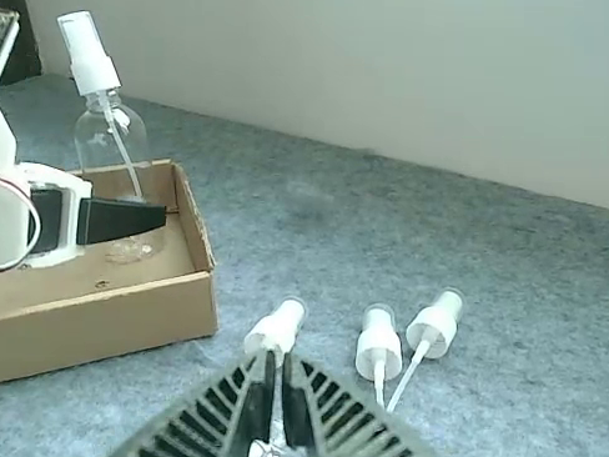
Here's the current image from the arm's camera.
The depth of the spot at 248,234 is 15.8 in.
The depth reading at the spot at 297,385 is 4.4 in.
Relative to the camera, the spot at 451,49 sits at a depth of 17.3 in.
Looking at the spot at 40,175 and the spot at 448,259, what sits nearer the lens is the spot at 40,175.
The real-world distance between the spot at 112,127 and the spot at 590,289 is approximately 11.9 in.
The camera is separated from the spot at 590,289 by 13.5 in.
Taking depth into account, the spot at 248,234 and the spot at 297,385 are 11.5 in apart.
